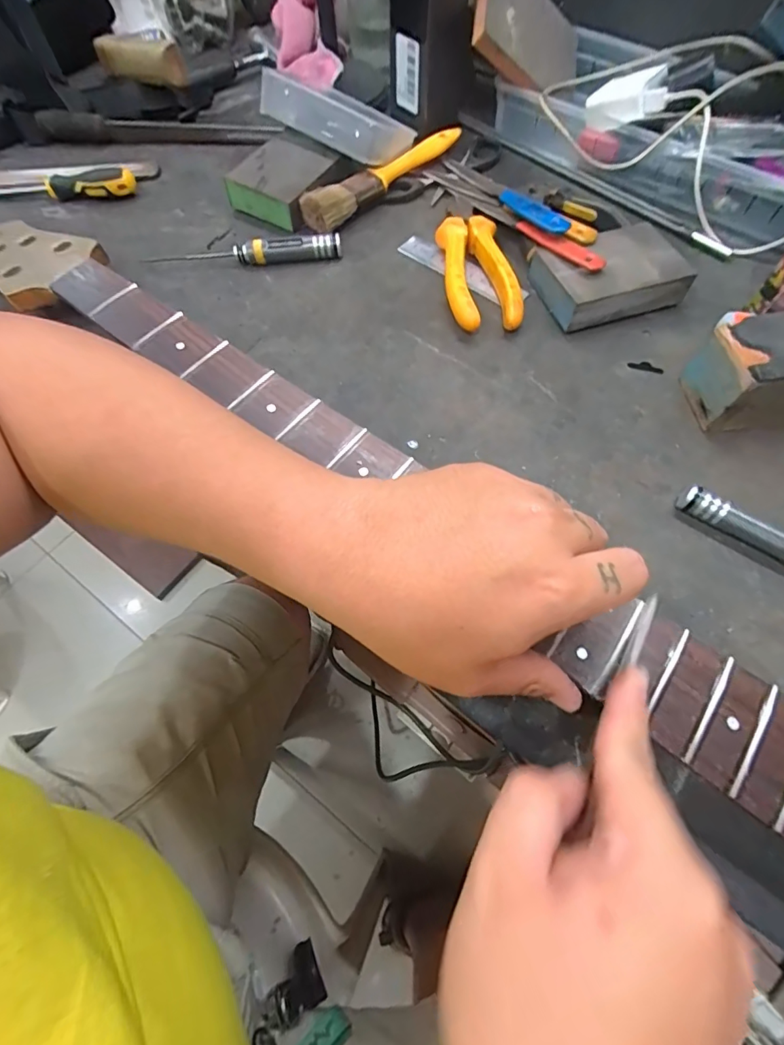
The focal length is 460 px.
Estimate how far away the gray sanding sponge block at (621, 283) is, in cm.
35.6
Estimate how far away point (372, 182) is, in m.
0.401
